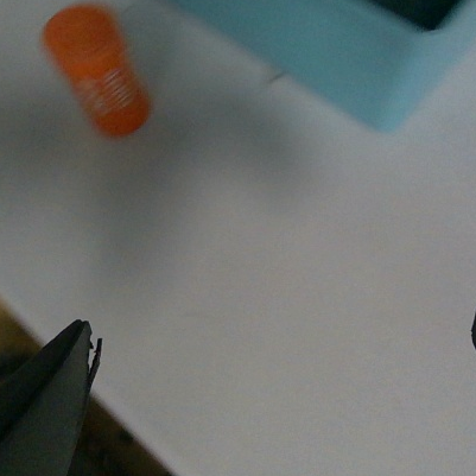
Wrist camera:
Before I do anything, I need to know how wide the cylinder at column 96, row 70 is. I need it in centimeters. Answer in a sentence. From the image, the width of the cylinder at column 96, row 70 is estimated at 4.0 centimeters.
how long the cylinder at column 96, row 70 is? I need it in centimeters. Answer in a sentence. Along its longest axis, the cylinder at column 96, row 70 measures 9.3 centimeters.
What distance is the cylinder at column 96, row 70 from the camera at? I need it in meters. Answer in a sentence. The cylinder at column 96, row 70 sits 0.283 meters from the camera.
